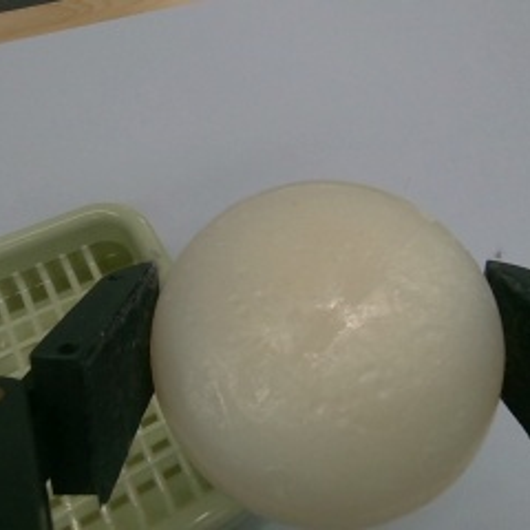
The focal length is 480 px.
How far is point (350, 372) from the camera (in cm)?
7.1
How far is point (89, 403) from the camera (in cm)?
6.6
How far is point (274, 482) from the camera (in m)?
0.068
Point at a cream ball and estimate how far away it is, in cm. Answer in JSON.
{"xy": [330, 336], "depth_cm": 7.3}
